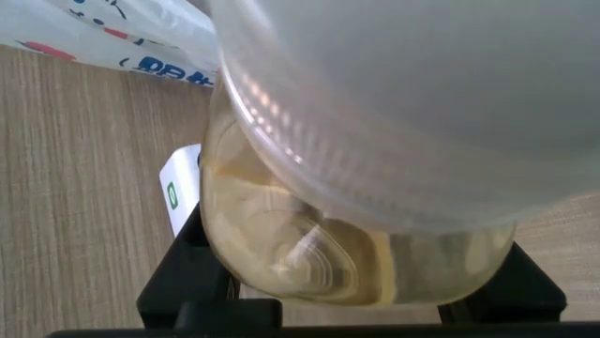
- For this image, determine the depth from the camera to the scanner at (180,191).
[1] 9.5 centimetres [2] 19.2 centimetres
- 2
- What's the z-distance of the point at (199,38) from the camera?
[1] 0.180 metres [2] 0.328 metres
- 1
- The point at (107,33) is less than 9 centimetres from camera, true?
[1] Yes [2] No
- 2
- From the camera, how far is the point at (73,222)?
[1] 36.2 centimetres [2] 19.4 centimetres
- 2
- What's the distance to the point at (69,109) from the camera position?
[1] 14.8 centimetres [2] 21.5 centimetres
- 2
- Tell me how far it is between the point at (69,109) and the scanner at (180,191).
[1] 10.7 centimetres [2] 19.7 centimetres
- 1
